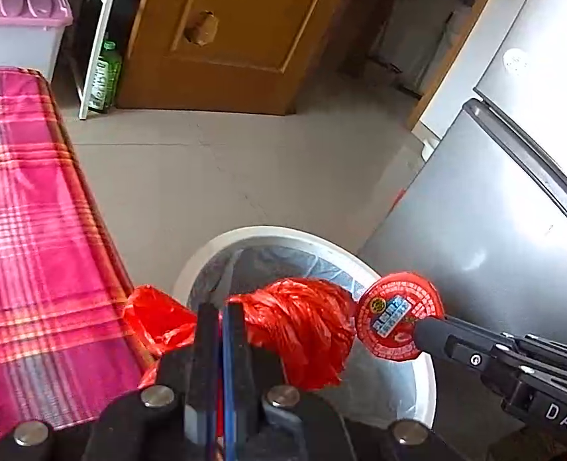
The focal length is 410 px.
Quick one: the bin @ (419, 390) or the grey fridge @ (555, 178), which is farther out from the camera? Reply in plain English. Answer: When the grey fridge @ (555, 178) and the bin @ (419, 390) are compared by camera distance, the farther is the grey fridge.
Can you measure the lid @ (399, 315) to the crumpled red plastic bag @ (293, 330) (cm)? Roughly is fine. Reply in plain English. Answer: The crumpled red plastic bag @ (293, 330) lies at a distance from the lid @ (399, 315) of about 9 centimetres.
Camera-to-crumpled red plastic bag @ (293, 330) range (cm)? Roughly is fine. Reply in plain English. Answer: The camera is separated from the crumpled red plastic bag @ (293, 330) by 14 centimetres.
Which of these two is further from the camera: the lid @ (399, 315), the spot at pixel (94, 146)? Reply in plain English. Answer: Comparing the spot at pixel (94, 146) and the lid @ (399, 315), the more distant object is the spot at pixel (94, 146).
Find the depth of the spot at pixel (441, 290). I need it in cm. Roughly is fine. Reply in plain English. Answer: The spot at pixel (441, 290) appears at a camera distance of 68 centimetres.
What's the distance from my viewpoint to the spot at pixel (185, 183) (cm)? Roughly is fine. Reply in plain English. Answer: The range from the camera to the spot at pixel (185, 183) is 114 centimetres.
